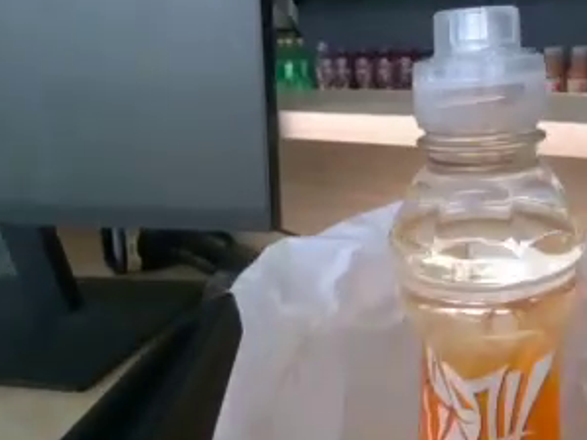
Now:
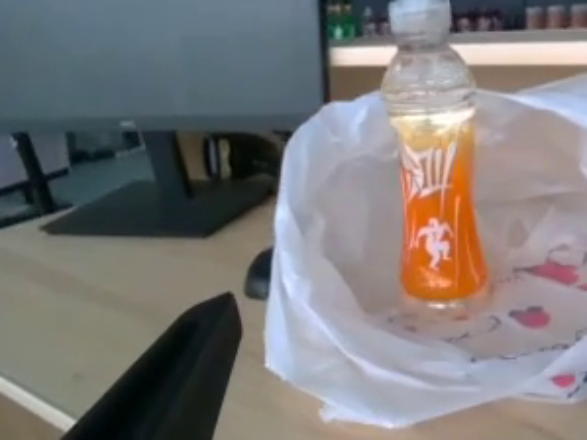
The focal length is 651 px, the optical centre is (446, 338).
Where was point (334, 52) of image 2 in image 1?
[288, 117]
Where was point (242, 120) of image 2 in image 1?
[145, 216]
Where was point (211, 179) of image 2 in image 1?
[111, 272]
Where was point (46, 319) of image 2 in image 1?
out of view
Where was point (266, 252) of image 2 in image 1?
out of view
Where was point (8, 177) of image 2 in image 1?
out of view
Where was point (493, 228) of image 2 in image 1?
hidden
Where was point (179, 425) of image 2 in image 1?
on the gripper
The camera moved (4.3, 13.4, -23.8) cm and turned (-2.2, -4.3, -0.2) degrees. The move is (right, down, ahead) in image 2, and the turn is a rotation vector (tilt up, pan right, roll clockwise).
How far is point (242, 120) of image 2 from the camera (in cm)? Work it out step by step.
Match in image 1: (145, 216)
Lens distortion: small
Without the rotation = (145, 216) rotated by (2.2, 4.3, 0.2) degrees = (201, 193)
Disparity in y = 193 - 120 = 73 px
Pixels from centre = 193 - 338 = -145 px
Depth = (focal length * move down - pixels from centre * move ahead) / disparity = (651 * 13.4 - (-145) * (-23.8)) / 73 = (8723.4 - 3451) / 73 = 5272.4 / 73 = 72.2 cm
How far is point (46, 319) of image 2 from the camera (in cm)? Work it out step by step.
Match in image 1: out of view, so can't triangulate
Depth ~ 57.8 cm
